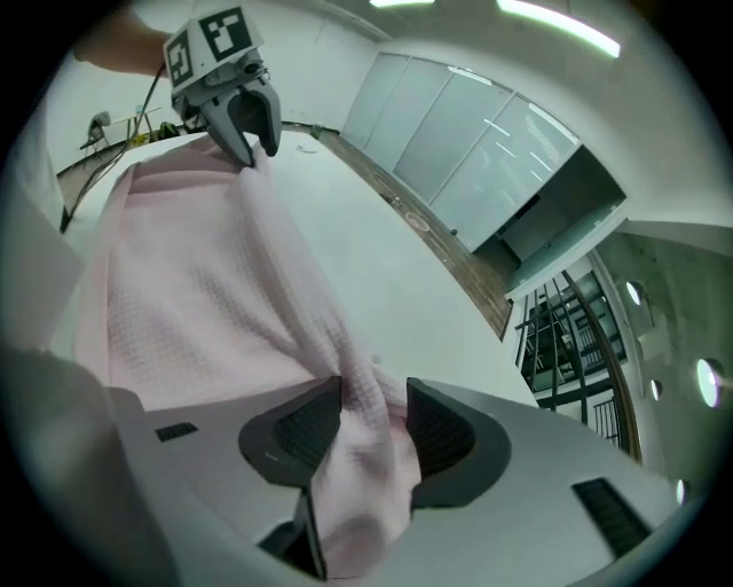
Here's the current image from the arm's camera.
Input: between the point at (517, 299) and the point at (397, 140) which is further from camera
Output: The point at (397, 140)
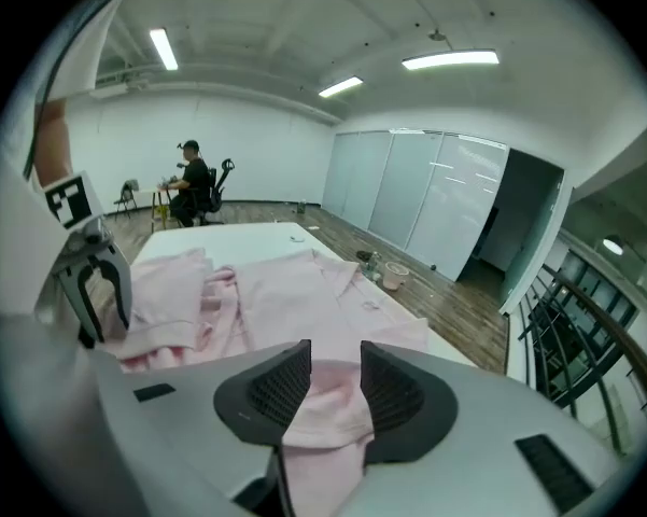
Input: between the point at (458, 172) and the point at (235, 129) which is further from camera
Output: The point at (235, 129)
